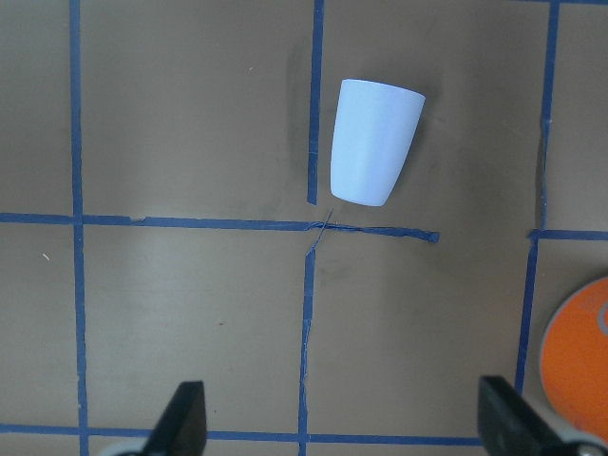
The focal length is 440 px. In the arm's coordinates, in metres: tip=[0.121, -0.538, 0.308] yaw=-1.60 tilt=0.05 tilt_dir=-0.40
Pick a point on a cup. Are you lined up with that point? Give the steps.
Cup: pixel (378, 114)
Where the gripper would land: (315, 266)
Gap right in the image ≈ 0.057 m
Gap up in the image ≈ 0.144 m
Image right, in the arm's axes = (cos(yaw), sin(yaw)) = (cos(-1.60), sin(-1.60)) = (-0.029, -1.000)
Image up, in the arm's axes = (-sin(yaw), cos(yaw)) = (1.000, -0.029)
Move = gap right × image right + gap up × image up = 0.057 × (-0.029, -1.000) + 0.144 × (1.000, -0.029) = (0.142, -0.061) m
New position = tip + move = (0.121, -0.538) + (0.142, -0.061) = (0.263, -0.599) m
Distance to move = √(0.142² + (-0.061)²) = 0.155 m
Lined up (within 0.02 m)? 0.155 ≥ 0.02, so no
